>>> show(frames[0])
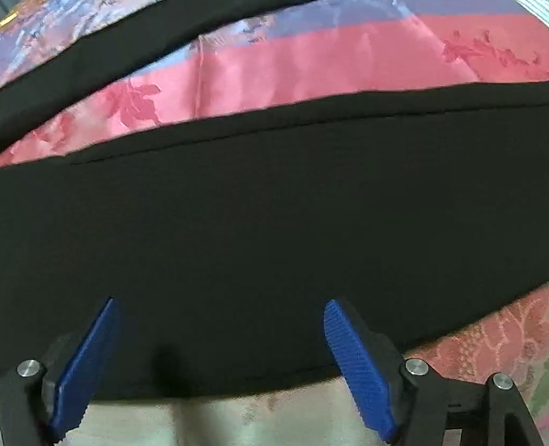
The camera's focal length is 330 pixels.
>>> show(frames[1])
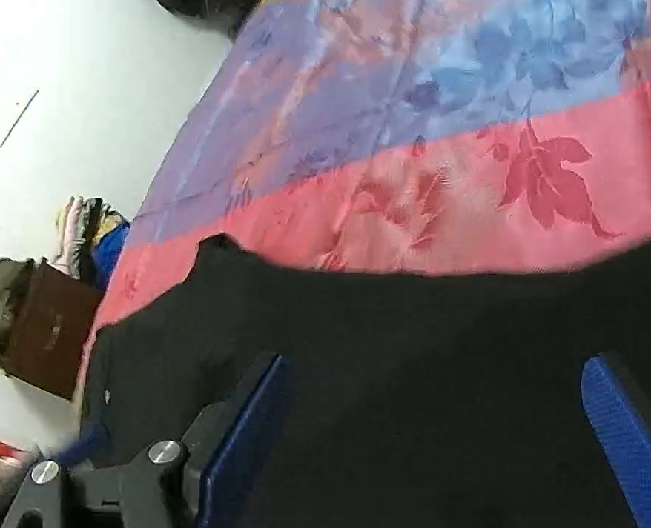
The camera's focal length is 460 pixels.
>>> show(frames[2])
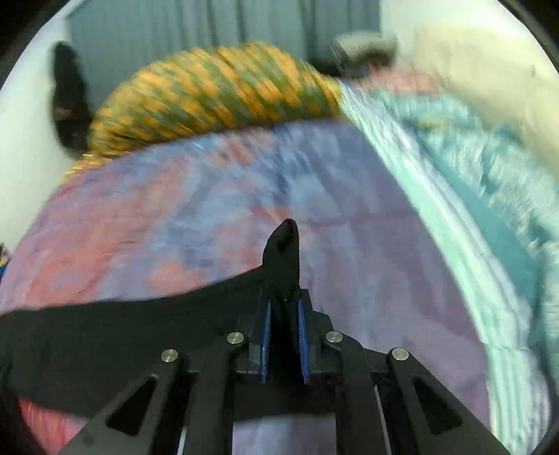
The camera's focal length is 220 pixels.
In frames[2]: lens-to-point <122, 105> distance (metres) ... 0.46
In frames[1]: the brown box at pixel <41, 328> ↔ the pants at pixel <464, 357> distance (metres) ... 1.50
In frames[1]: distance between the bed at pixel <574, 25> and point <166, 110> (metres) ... 2.34
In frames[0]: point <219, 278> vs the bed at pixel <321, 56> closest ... point <219, 278>
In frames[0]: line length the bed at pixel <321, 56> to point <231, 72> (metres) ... 0.08
